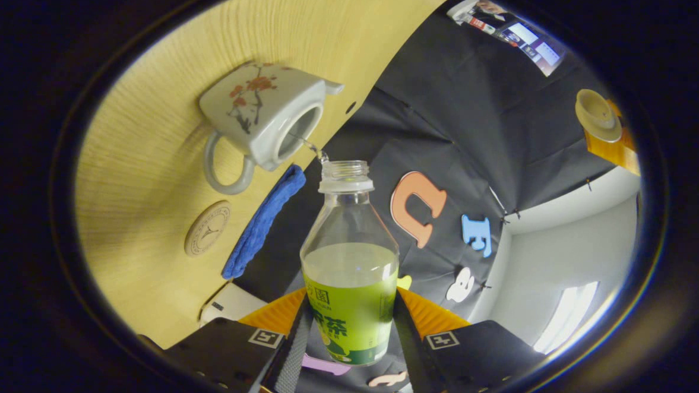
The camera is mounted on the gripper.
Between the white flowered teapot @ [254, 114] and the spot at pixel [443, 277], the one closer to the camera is the white flowered teapot @ [254, 114].
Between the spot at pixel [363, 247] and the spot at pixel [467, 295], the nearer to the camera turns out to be the spot at pixel [363, 247].
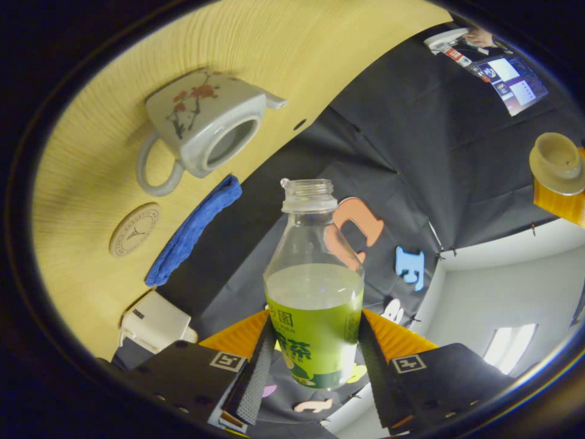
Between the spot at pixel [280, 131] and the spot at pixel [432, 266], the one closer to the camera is the spot at pixel [280, 131].
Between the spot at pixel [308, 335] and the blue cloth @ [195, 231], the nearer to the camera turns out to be the spot at pixel [308, 335].
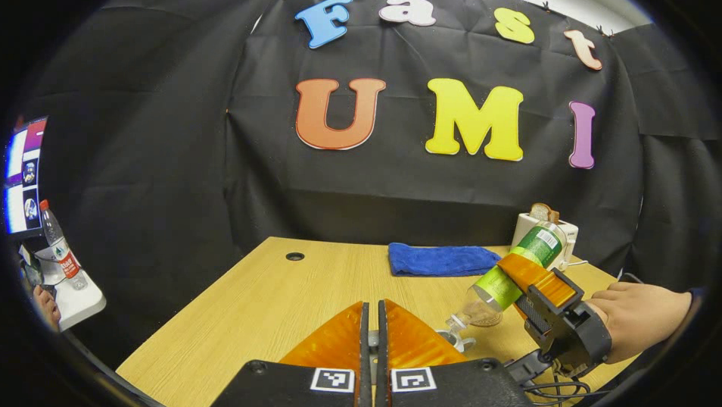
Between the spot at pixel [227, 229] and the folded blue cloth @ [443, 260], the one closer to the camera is the folded blue cloth @ [443, 260].
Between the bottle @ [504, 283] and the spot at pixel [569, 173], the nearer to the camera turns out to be the bottle @ [504, 283].
